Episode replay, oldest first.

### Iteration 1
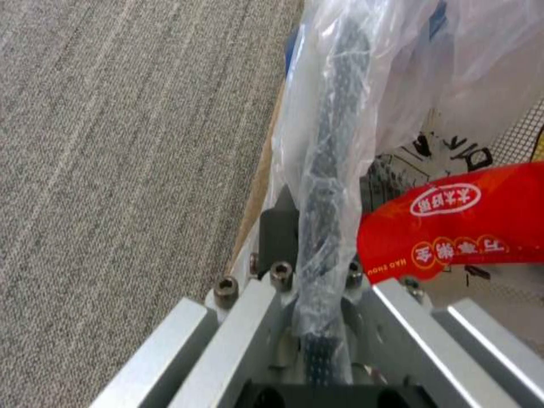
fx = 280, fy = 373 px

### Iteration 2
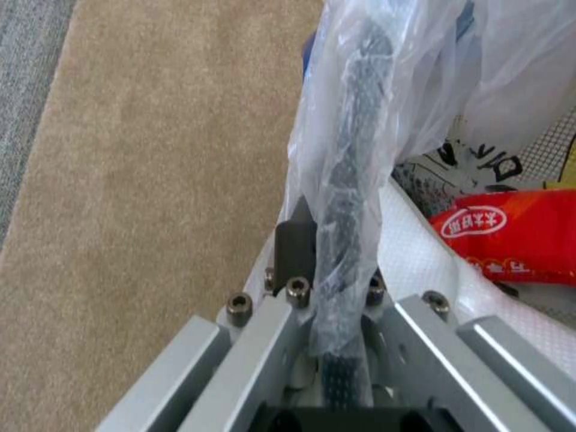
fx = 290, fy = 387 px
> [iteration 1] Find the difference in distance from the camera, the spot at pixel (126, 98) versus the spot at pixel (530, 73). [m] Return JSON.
{"estimate_m": 0.272}
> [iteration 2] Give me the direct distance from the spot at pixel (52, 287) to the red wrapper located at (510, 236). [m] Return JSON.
{"estimate_m": 0.523}
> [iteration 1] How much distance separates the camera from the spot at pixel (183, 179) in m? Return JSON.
{"estimate_m": 0.430}
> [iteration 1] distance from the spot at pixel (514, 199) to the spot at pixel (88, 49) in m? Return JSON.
{"estimate_m": 0.554}
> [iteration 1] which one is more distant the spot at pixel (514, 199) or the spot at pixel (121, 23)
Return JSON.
{"estimate": "spot at pixel (121, 23)"}
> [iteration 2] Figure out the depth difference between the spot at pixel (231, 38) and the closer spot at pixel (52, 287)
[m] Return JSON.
{"estimate_m": 0.175}
